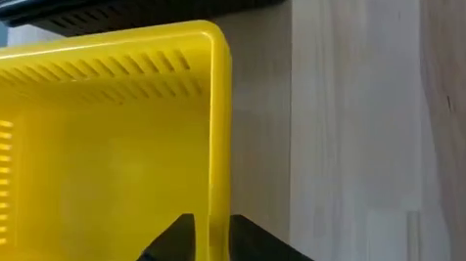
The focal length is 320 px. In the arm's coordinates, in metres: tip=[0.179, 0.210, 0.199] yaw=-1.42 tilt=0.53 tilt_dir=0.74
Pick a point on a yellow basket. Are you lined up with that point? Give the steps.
Yellow basket: at (67, 132)
Going straight down, the gripper lands at: (219, 229)
Gap right in the picture ≈ -0.116 m
Gap up in the picture ≈ 0.056 m
Picture right, in the arm's axes = (cos(yaw), sin(yaw)) = (cos(-1.42), sin(-1.42)) = (0.150, -0.989)
Picture up, in the arm's axes = (-sin(yaw), cos(yaw)) = (0.989, 0.150)
Move = gap right × picture right + gap up × picture up = -0.116 × (0.150, -0.989) + 0.056 × (0.989, 0.150) = (0.038, 0.123) m
Target = tip + move = (0.179, 0.210) + (0.038, 0.123) = (0.217, 0.333) m
Length of the move = √(0.038² + 0.123²) = 0.129 m
Lined up (within 0.02 m)? 0.129 ≥ 0.02, so no
